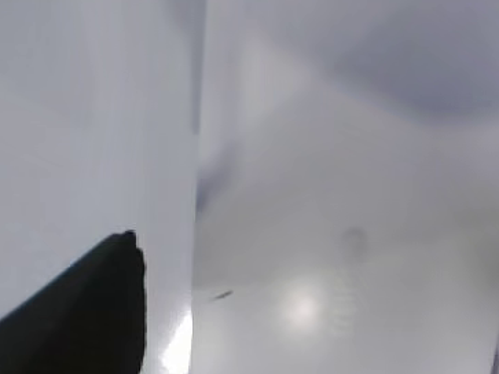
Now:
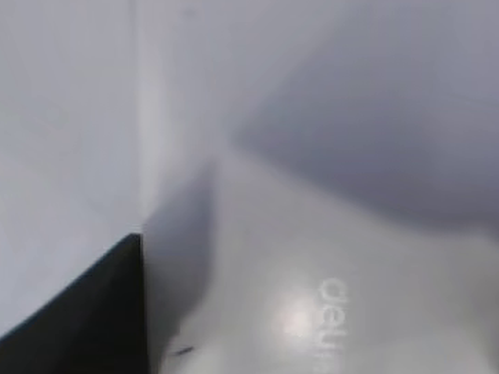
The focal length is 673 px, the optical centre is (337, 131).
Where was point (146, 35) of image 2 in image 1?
[210, 25]
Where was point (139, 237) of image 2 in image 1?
on the gripper
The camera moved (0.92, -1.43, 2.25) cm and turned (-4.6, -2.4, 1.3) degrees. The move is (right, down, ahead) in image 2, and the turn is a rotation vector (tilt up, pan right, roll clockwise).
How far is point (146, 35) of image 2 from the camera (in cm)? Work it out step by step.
Match in image 1: (210, 25)
Lens distortion: small
With the camera's turn undone = (210, 25) rotated by (4.6, 2.4, -1.3) degrees = (234, -28)
Disparity in x = 234 - 146 = 88 px
Pixels from centre = 234 - 337 = -103 px
Depth = (focal length * move right - pixels from centre * move ahead) / disparity = (673 * 0.92 - (-103) * 2.25) / 88 = (619.16 - (-231.75)) / 88 = 850.91 / 88 = 9.7 cm
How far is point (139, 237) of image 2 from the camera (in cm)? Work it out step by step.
Match in image 1: it moves with the camera, so can't triangulate
Depth ~ 11.3 cm
